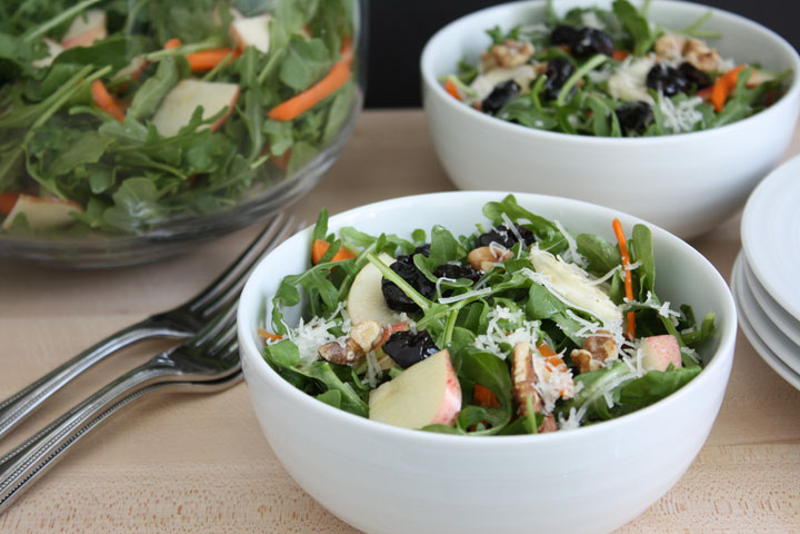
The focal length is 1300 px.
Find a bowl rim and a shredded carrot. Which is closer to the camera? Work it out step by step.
Bowl rim: pixel (446, 439), depth ~ 34.7 cm
Shredded carrot: pixel (628, 274), depth ~ 42.6 cm
Depths: 34.7 < 42.6
Answer: bowl rim
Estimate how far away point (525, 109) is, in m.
0.539
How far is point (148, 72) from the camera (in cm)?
48.5
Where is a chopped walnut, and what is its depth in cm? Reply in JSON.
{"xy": [525, 379], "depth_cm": 37.4}
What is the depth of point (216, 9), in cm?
49.2
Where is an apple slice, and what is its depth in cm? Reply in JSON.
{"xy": [419, 395], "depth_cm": 37.2}
